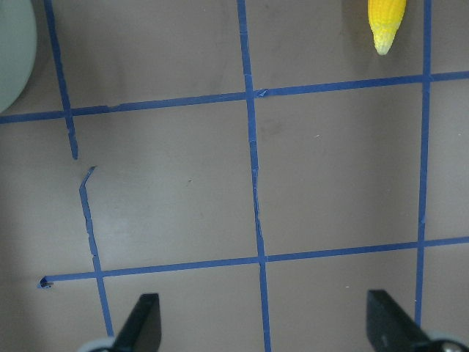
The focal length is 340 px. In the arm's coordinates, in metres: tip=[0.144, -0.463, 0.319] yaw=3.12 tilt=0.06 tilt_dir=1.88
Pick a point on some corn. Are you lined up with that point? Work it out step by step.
Corn: pixel (385, 12)
Spot straight below the gripper: (242, 182)
Gap right in the picture ≈ 0.171 m
Gap up in the picture ≈ 0.207 m
Picture right, in the arm's axes = (cos(yaw), sin(yaw)) = (cos(3.12), sin(3.12)) = (-1.000, 0.022)
Picture up, in the arm's axes = (-sin(yaw), cos(yaw)) = (-0.022, -1.000)
Move = gap right * picture right + gap up * picture up = 0.171 * (-1.000, 0.022) + 0.207 * (-0.022, -1.000) = (-0.176, -0.203) m
New position = tip + move = (0.144, -0.463) + (-0.176, -0.203) = (-0.032, -0.666) m
Length of the move = sqrt((-0.176)^2 + (-0.203)^2) = 0.269 m
Lined up (within 0.02 m)? 0.269 >= 0.02, so no
